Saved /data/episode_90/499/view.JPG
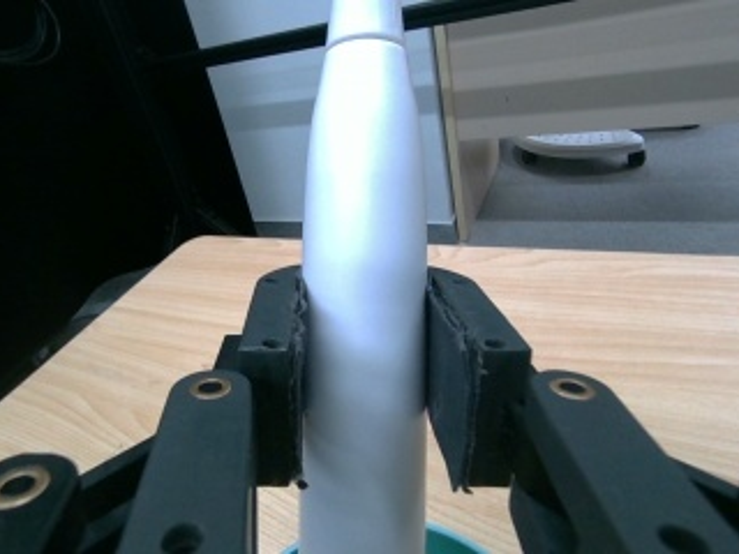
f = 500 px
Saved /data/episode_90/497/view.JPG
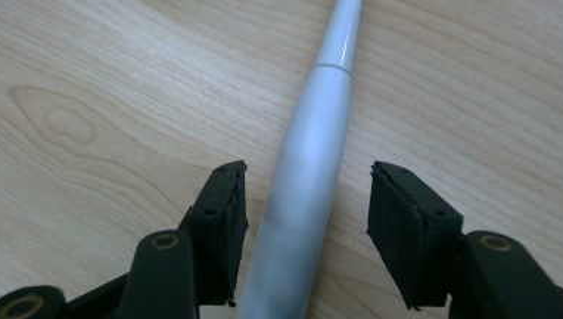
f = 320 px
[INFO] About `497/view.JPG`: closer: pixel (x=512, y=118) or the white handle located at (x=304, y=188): the white handle located at (x=304, y=188)
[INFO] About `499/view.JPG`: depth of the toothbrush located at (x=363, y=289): 9 cm
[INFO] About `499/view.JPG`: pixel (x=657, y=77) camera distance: 114 cm
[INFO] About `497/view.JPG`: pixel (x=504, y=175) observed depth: 14 cm
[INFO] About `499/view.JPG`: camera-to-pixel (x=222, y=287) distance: 45 cm
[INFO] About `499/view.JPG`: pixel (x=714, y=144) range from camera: 171 cm
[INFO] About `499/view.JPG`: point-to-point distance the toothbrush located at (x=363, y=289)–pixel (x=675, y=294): 32 cm
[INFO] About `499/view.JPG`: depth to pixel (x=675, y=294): 34 cm
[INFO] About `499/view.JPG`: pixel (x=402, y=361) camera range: 9 cm
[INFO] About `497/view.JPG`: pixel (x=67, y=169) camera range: 14 cm
